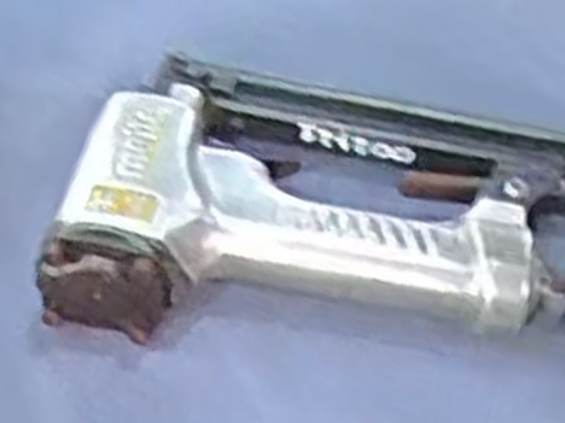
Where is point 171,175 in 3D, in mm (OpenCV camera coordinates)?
(-40, -13, 435)

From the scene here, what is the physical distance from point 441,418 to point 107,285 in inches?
4.93

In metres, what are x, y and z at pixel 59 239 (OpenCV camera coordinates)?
(-0.075, 0.009, 0.406)

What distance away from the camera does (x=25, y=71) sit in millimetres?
530

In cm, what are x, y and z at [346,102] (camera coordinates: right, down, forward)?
(2.6, -4.4, 49.6)

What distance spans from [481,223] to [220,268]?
0.10 meters

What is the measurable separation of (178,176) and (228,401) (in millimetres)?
82

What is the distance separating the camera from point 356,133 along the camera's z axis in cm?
49.4

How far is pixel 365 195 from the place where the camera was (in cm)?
49.1

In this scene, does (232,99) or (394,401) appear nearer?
(394,401)

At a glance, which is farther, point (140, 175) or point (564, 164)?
point (564, 164)

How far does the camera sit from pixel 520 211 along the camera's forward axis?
0.46 metres

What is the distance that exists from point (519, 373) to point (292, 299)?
0.09m

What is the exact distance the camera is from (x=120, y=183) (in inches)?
16.85

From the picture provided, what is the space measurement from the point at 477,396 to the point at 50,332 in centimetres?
15.4

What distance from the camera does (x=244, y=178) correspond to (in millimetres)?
456

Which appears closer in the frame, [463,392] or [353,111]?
[463,392]

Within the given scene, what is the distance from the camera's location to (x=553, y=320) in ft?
1.45

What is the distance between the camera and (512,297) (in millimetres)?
437

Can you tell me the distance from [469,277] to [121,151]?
13.4cm

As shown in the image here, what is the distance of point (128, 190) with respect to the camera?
16.79 inches
